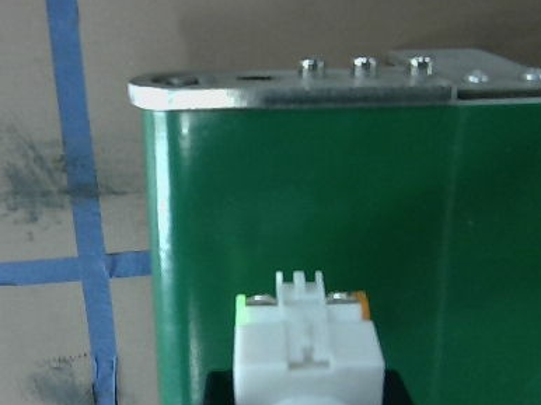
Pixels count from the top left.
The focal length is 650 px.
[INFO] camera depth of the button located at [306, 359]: 0.13 metres.
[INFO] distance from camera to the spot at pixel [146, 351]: 0.26 metres.
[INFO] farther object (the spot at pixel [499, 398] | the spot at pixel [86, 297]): The spot at pixel [86, 297].
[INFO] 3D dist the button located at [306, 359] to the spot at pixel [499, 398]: 0.10 metres.
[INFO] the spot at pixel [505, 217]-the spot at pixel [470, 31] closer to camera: The spot at pixel [505, 217].
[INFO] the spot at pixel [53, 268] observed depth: 0.25 metres.
